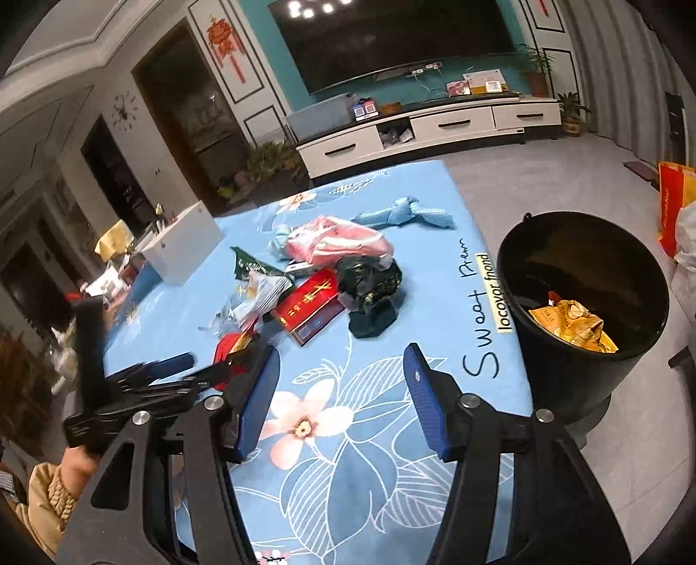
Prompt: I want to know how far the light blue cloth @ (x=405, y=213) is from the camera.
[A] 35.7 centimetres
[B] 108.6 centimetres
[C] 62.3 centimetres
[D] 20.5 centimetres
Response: A

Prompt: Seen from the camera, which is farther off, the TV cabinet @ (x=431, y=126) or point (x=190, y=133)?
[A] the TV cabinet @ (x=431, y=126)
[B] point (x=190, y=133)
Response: B

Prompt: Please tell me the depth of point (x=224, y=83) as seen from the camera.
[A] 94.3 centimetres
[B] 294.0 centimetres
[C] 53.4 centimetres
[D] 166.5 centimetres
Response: D

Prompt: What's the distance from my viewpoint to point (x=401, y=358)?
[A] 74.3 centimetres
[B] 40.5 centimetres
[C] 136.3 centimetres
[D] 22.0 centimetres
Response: D

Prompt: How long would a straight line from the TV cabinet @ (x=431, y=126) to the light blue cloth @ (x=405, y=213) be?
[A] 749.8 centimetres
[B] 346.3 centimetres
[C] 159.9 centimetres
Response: C

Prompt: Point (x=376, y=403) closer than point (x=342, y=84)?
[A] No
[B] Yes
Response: B

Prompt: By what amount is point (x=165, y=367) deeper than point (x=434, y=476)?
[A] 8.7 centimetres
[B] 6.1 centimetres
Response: A

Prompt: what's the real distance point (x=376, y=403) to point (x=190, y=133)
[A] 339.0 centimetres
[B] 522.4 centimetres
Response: A

